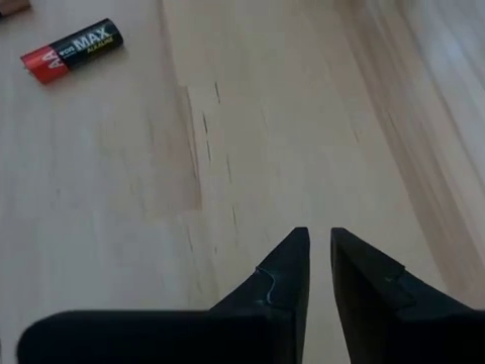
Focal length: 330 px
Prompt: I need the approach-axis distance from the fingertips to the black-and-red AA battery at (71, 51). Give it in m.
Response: 0.086m

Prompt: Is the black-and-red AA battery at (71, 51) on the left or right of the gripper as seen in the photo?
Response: Left

